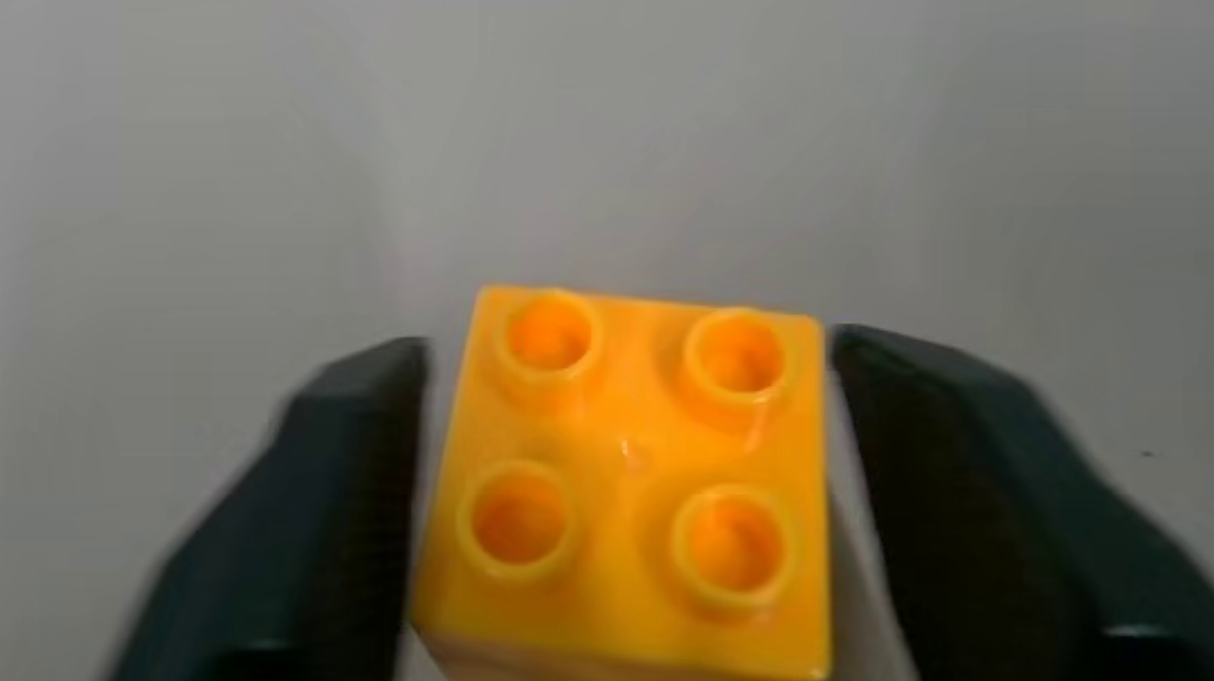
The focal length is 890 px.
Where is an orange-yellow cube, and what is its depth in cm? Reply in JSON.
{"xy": [623, 571], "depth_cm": 7.7}
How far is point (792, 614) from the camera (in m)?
0.07
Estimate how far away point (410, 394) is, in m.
0.09
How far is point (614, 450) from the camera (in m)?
0.08
